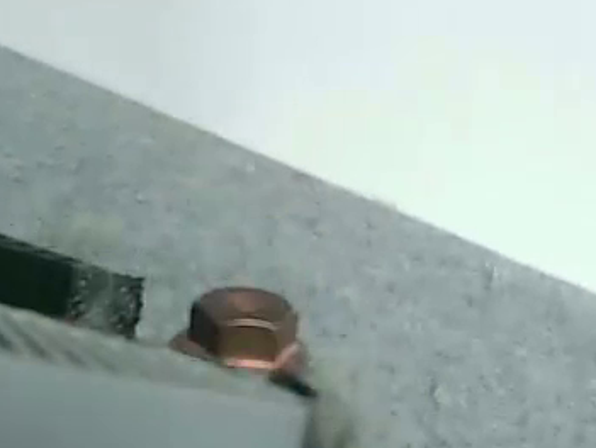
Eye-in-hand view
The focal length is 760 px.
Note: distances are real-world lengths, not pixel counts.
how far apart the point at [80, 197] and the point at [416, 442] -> 23.7 cm
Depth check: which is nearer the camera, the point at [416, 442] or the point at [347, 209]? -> The point at [416, 442]
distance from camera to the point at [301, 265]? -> 41.9 cm
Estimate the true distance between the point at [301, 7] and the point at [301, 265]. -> 17.7 cm
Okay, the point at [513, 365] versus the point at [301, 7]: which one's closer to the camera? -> The point at [513, 365]
